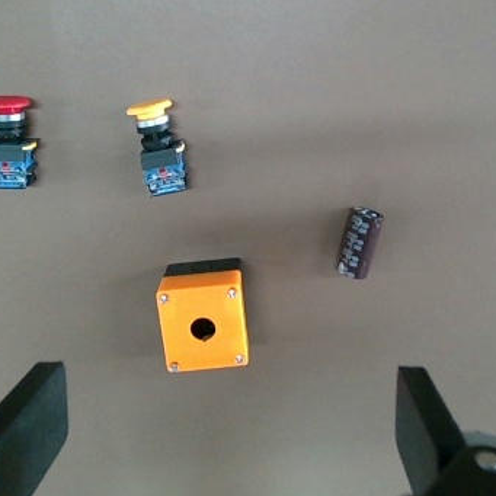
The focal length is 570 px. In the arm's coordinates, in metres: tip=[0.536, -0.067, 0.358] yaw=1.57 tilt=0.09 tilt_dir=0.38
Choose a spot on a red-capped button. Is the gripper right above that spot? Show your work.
Red-capped button: at (0, 104)
Going straight down, the gripper lands at: (245, 163)
Gap right in the image ≈ -0.204 m
Gap up in the image ≈ 0.060 m
Image right, in the arm's axes = (cos(yaw), sin(yaw)) = (cos(1.57), sin(1.57)) = (0.001, 1.000)
Image up, in the arm's axes = (-sin(yaw), cos(yaw)) = (-1.000, 0.001)
Move = gap right * image right + gap up * image up = -0.204 * (0.001, 1.000) + 0.060 * (-1.000, 0.001) = (-0.060, -0.204) m
Target = tip + move = (0.536, -0.067) + (-0.060, -0.204) = (0.476, -0.271) m
Length of the move = sqrt((-0.060)^2 + (-0.204)^2) = 0.213 m
Lined up (within 0.02 m)? 0.213 >= 0.02, so no
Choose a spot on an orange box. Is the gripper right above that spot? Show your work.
Orange box: at (201, 297)
Going straight down, the gripper lands at: (245, 163)
Gap right in the image ≈ -0.040 m
Gap up in the image ≈ -0.106 m
Image right, in the arm's axes = (cos(yaw), sin(yaw)) = (cos(1.57), sin(1.57)) = (0.001, 1.000)
Image up, in the arm's axes = (-sin(yaw), cos(yaw)) = (-1.000, 0.001)
Move = gap right * image right + gap up * image up = -0.040 * (0.001, 1.000) + (-0.106) * (-1.000, 0.001) = (0.106, -0.040) m
Target = tip + move = (0.536, -0.067) + (0.106, -0.040) = (0.642, -0.107) m
Length of the move = sqrt(0.106^2 + (-0.040)^2) = 0.113 m
Lined up (within 0.02 m)? 0.113 >= 0.02, so no
